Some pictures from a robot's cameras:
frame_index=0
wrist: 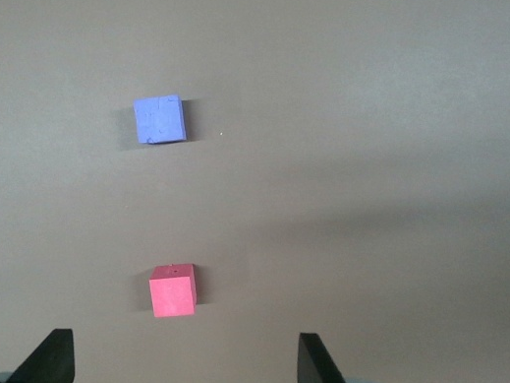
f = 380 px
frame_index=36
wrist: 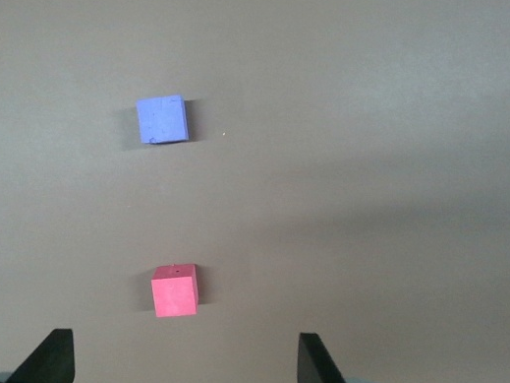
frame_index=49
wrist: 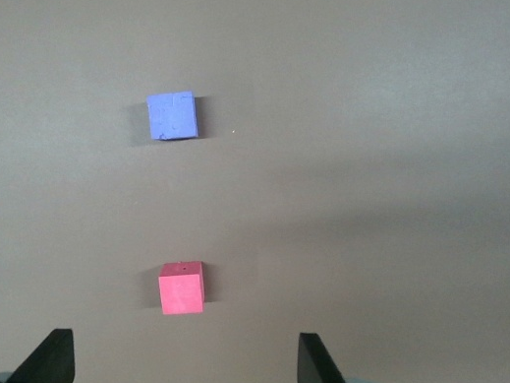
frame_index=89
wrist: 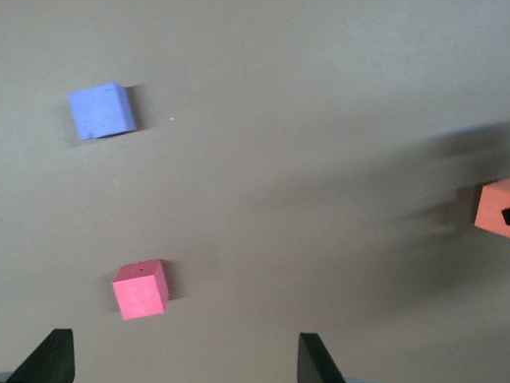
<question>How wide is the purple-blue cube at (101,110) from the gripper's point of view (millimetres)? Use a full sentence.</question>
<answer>A grasp on the purple-blue cube at (101,110) requires a jaw opening of about 73mm.</answer>
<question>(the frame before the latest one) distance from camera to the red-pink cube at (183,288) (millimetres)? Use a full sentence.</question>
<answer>As far as I can tell, the red-pink cube at (183,288) is 552mm from the camera.</answer>
